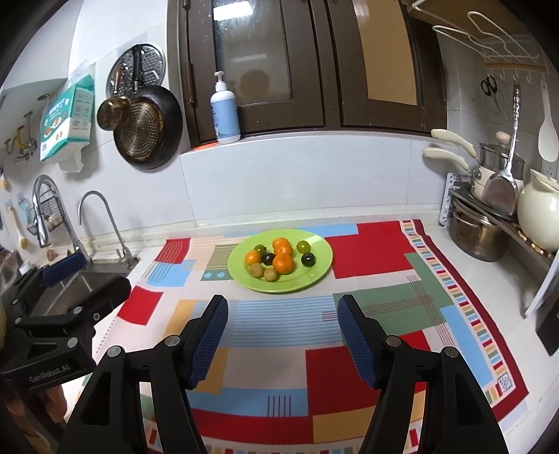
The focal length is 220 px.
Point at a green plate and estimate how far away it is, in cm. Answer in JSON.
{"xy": [303, 276], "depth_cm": 39.3}
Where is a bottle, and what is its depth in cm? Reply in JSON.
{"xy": [222, 101], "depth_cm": 40.1}
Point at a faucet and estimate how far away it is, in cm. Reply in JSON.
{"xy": [129, 259], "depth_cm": 50.8}
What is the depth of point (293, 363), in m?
0.26
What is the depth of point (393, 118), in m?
0.46
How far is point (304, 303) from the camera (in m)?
0.35
